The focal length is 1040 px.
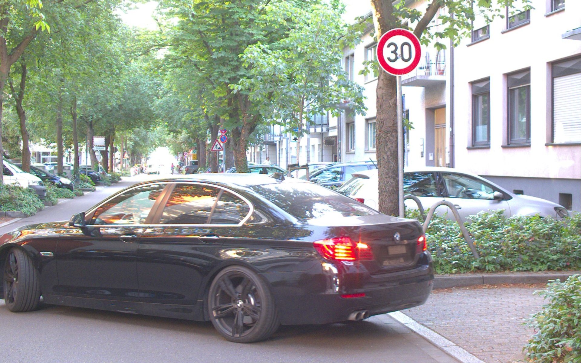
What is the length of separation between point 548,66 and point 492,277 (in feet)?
43.5

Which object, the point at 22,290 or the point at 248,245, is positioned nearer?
the point at 248,245

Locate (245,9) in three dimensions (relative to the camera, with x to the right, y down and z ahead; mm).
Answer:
(-1500, -5785, 35884)

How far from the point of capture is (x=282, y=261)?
8573mm

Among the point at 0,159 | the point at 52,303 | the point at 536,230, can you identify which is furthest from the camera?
the point at 0,159

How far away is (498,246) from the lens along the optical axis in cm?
1292

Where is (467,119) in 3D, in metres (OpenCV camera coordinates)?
(5.42, -1.75, 31.52)

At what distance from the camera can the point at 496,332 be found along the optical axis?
944cm

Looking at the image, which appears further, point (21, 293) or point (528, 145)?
point (528, 145)

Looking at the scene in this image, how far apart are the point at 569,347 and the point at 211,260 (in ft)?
11.6

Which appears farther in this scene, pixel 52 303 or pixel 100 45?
pixel 100 45

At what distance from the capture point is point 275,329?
8702 millimetres

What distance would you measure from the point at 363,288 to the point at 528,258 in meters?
5.27

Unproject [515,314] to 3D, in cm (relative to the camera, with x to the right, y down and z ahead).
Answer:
(232, 139, 1060)

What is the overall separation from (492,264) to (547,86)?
42.3ft

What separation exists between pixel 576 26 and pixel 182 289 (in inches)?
574

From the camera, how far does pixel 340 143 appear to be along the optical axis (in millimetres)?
58263

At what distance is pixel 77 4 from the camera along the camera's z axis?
115 ft

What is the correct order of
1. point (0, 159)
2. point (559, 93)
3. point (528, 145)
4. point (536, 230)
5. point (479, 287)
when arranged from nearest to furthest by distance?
1. point (479, 287)
2. point (536, 230)
3. point (559, 93)
4. point (528, 145)
5. point (0, 159)

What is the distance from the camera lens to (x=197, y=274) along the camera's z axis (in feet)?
29.6

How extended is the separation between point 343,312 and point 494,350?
4.30 feet

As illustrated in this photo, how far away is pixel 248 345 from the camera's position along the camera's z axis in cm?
867

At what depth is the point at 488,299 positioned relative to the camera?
11.8m
